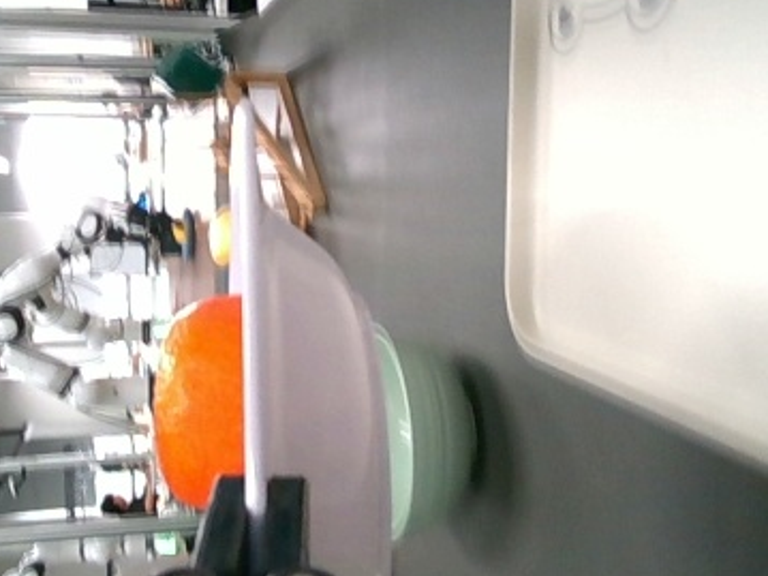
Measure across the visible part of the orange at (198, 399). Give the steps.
True size ~ 5.6 cm
Edge pixels: (198, 302), (198, 506)
Size in pixels = 506 - 302 = 204 px
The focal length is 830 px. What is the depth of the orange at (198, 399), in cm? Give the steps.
Distance = focal length * true size / size in pixels = 830 * 5.6 / 204 = 22.8 cm
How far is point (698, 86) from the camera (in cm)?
31.9
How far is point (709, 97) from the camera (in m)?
0.314
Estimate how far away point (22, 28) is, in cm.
137.5
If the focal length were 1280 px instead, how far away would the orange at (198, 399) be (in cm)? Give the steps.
Distance = focal length * true size / size in pixels = 1280 * 5.6 / 204 = 35.1 cm
